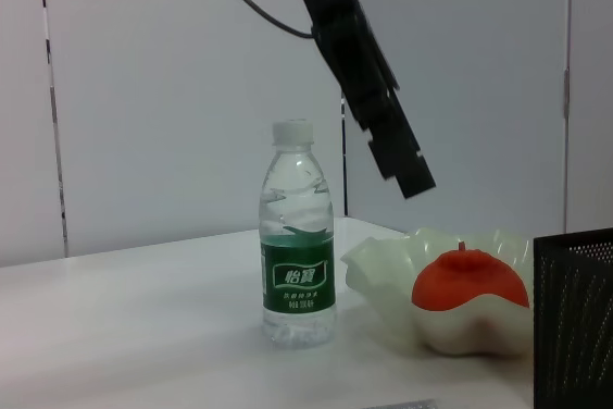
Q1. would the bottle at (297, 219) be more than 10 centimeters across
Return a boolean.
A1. False

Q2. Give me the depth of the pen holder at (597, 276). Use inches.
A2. 13.7 inches

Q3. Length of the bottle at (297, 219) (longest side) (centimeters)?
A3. 17.8 centimeters

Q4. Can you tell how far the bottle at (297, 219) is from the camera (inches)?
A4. 20.1 inches

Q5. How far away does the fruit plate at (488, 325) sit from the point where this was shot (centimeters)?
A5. 46.1 centimeters

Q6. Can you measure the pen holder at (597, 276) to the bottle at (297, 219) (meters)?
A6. 0.231 meters

